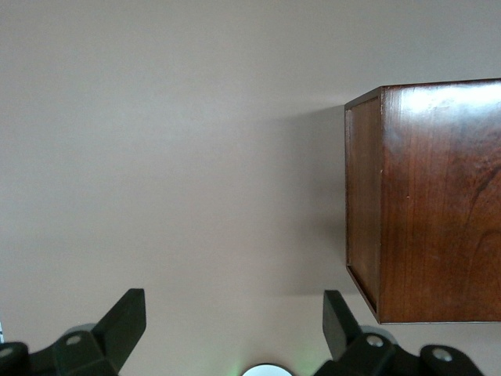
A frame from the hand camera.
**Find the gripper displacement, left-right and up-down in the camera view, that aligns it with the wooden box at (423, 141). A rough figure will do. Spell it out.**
twenty-four centimetres right and eleven centimetres up

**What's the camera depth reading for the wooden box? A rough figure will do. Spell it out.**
forty-one centimetres

